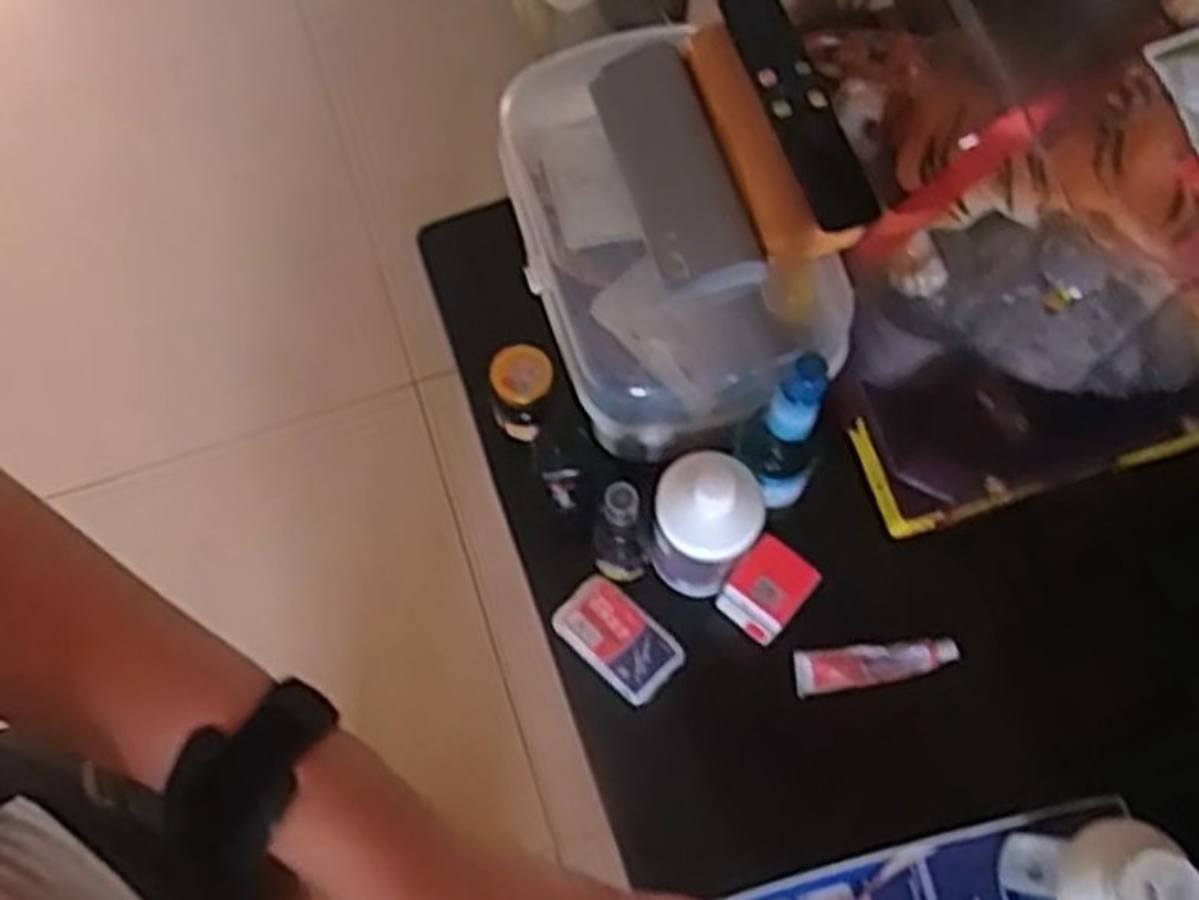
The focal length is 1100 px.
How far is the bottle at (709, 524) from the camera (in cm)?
67.4
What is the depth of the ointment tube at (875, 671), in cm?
72.7
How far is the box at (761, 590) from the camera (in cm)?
70.5
